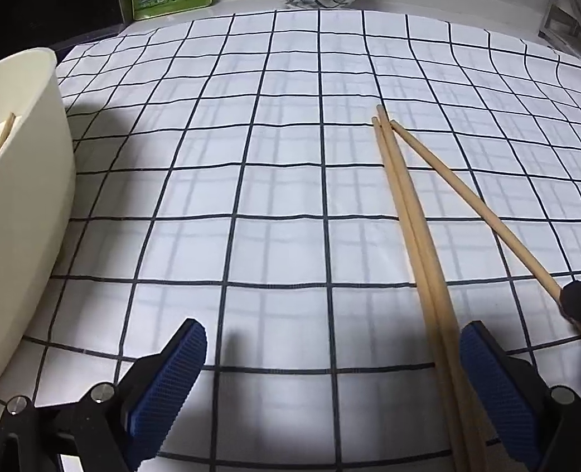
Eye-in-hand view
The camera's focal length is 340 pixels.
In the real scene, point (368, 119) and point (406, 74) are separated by 86 mm, point to point.
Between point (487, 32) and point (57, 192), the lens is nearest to point (57, 192).
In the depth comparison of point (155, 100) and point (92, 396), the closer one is point (92, 396).
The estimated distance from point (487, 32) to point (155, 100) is 340 mm.
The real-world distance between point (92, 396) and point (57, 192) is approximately 124 mm.
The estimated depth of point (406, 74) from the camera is 260 mm.
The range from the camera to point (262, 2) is 397 mm.
